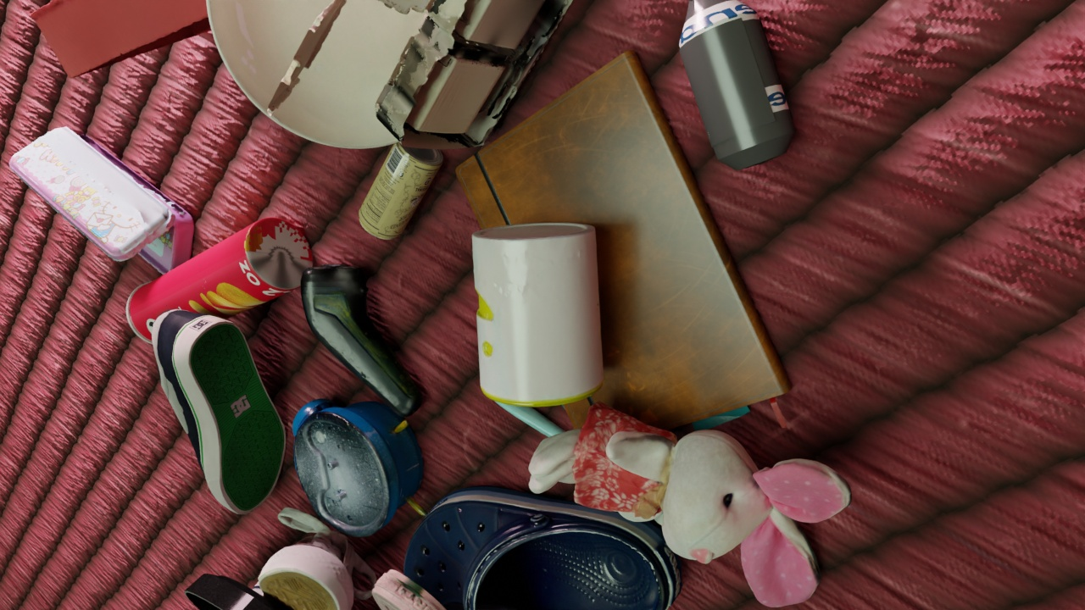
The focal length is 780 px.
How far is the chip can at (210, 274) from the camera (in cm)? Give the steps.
Edges: (128, 324), (307, 239)
True span across the line of sight ~ 18.9 cm
Apparent span = sqrt((307 - 128)**2 + (324 - 239)**2) = 198 px
Distance = focal length * true span / apparent span = 780 * 18.9 / 198 = 74.5 cm
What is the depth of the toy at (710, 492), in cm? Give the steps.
Edges: (539, 443), (819, 581)
True span across the line of sight ~ 19.6 cm
Apparent span = sqrt((819 - 539)**2 + (581 - 443)**2) = 312 px
Distance = focal length * true span / apparent span = 780 * 19.6 / 312 = 49.0 cm
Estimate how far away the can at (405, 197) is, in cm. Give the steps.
Edges: (420, 148), (374, 236)
True span across the line of sight ~ 7.7 cm
Apparent span = sqrt((420 - 374)**2 + (236 - 148)**2) = 99 px
Distance = focal length * true span / apparent span = 780 * 7.7 / 99 = 60.7 cm
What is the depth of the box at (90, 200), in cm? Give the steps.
Edges: (31, 142), (184, 262)
True span across the line of sight ~ 20.4 cm
Apparent span = sqrt((184 - 31)**2 + (262 - 142)**2) = 194 px
Distance = focal length * true span / apparent span = 780 * 20.4 / 194 = 82.0 cm
